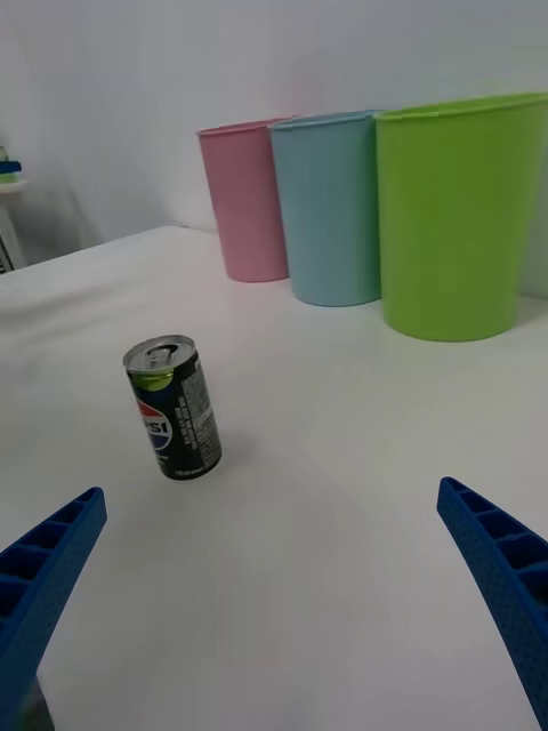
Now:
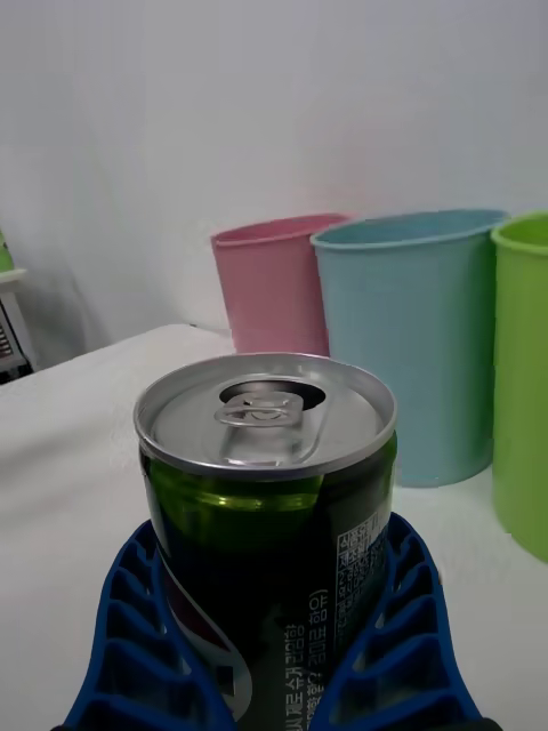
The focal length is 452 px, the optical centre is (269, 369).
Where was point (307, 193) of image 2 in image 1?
[274, 101]
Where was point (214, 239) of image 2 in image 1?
[199, 133]
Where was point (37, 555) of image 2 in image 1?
[73, 346]
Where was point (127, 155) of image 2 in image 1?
[124, 67]
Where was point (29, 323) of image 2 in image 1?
[23, 241]
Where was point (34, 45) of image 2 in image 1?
out of view
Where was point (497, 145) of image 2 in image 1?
[401, 61]
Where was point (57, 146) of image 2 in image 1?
[56, 56]
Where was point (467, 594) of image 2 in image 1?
[349, 347]
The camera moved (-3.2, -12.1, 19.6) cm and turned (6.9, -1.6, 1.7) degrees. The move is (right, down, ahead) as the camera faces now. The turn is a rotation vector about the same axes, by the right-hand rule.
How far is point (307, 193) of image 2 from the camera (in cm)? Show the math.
Match in image 1: (274, 101)
Lens distortion: small
With the camera's turn undone = (274, 101) rotated by (-6.9, 1.6, -1.7) degrees = (279, 170)
Parallax in x = 279 - 307 = -28 px
Pixels from centre = 279 - 269 = 10 px
Depth = (focal length * move right - pixels from centre * move ahead) / parallax = (452 * (-3.2) - 10 * 19.6) / (-28) = (-1446.4 - 196) / (-28) = -1642.4 / (-28) = 58.7 cm
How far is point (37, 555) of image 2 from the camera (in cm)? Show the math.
Match in image 1: (73, 346)
Lens distortion: small
With the camera's turn undone = (73, 346) rotated by (-6.9, 1.6, -1.7) degrees = (88, 406)
Parallax in y = 406 - 555 = -149 px
Pixels from centre = 406 - 369 = 37 px
Depth = (focal length * move down - pixels from centre * move ahead) / parallax = (452 * (-12.1) - 37 * 19.6) / (-149) = (-5469.2 - 725.2) / (-149) = -6194.4 / (-149) = 41.6 cm
